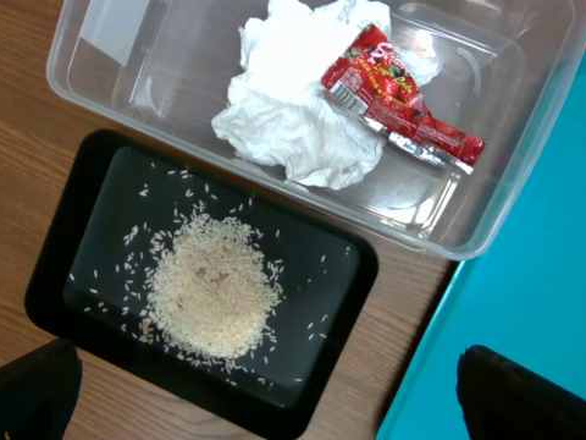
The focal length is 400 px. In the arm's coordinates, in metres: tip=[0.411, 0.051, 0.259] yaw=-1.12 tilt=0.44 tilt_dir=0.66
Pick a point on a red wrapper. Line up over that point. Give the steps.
Red wrapper: at (369, 81)
Going straight down, the gripper lands at: (298, 252)
Gap right in the picture ≈ 0.055 m
Gap up in the picture ≈ 0.141 m
Picture right, in the arm's axes = (cos(yaw), sin(yaw)) = (cos(-1.12), sin(-1.12)) = (0.436, -0.900)
Picture up, in the arm's axes = (-sin(yaw), cos(yaw)) = (0.900, 0.436)
Move = gap right × picture right + gap up × picture up = 0.055 × (0.436, -0.900) + 0.141 × (0.900, 0.436) = (0.151, 0.012) m
Target = tip + move = (0.411, 0.051) + (0.151, 0.012) = (0.562, 0.063) m
Distance to move = √(0.151² + 0.012²) = 0.151 m
Already lined up (within 0.02 m)? 0.151 ≥ 0.02, so no
